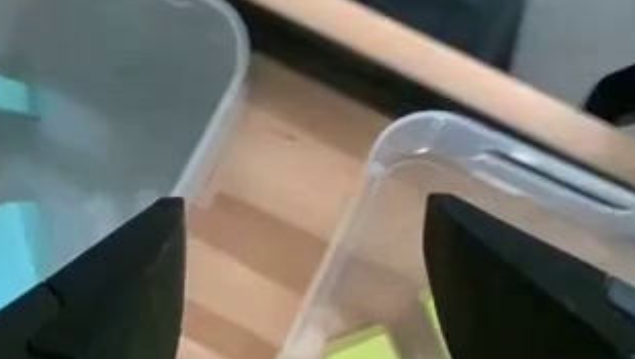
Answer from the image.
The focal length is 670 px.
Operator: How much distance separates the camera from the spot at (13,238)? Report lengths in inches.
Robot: 11.9
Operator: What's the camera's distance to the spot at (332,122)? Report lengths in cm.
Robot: 33.7
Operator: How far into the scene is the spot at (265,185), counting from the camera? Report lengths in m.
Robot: 0.336
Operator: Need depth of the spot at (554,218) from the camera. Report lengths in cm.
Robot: 33.2
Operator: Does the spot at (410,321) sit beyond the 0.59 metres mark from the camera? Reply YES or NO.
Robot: NO
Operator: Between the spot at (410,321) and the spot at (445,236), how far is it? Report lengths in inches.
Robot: 9.5
